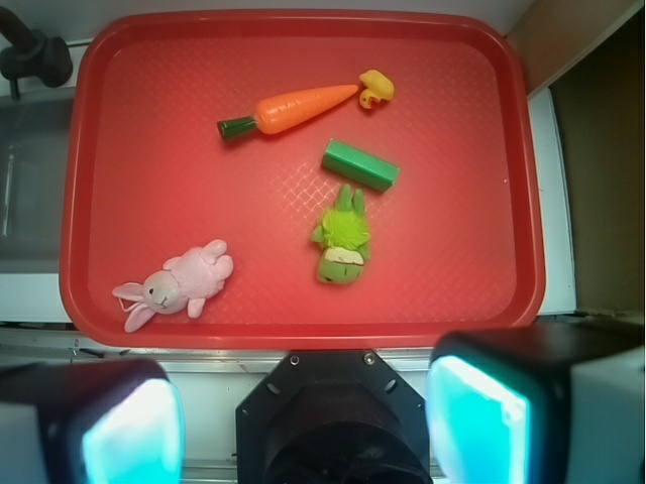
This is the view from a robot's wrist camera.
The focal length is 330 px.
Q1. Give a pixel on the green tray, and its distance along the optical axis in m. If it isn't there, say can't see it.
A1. can't see it

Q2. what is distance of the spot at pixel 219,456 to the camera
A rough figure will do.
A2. approximately 0.28 m

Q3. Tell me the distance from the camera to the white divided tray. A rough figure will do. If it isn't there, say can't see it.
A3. can't see it

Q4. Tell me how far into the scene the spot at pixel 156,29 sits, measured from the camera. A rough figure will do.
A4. approximately 0.29 m

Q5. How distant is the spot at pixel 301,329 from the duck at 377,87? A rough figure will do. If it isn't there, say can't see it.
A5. approximately 0.22 m

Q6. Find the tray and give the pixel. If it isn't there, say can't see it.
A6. 91,303

